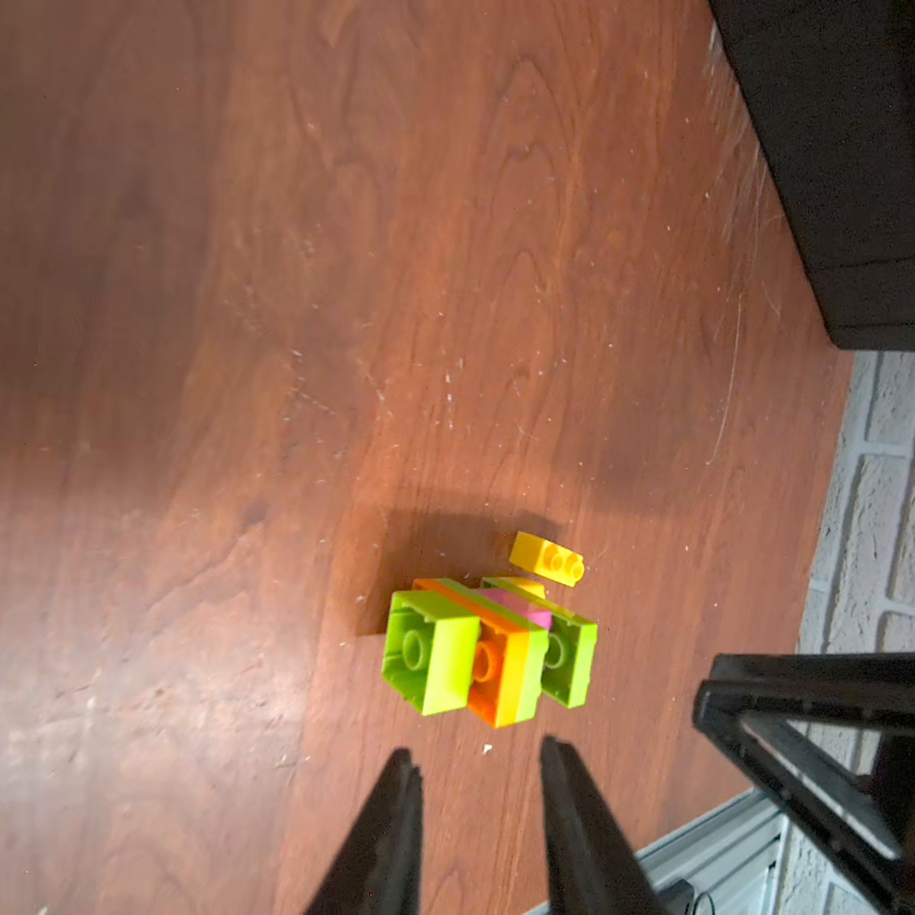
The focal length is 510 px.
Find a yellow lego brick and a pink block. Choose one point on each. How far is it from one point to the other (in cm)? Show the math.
Yellow lego brick: at (540, 557), depth ≈ 24.6 cm
Pink block: at (500, 595), depth ≈ 21.2 cm
Offset in the image plane ≈ 2.2 cm
Depth offset = 24.6 - 21.2 = 3.4 cm
Straight-line distance = sqrt(offset in the image plane^2 + depth offset^2) = sqrt(2.2^2 + 3.4^2) = 4.0 cm
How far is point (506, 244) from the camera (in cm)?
23.5
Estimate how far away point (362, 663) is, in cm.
21.4
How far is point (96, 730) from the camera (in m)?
0.160
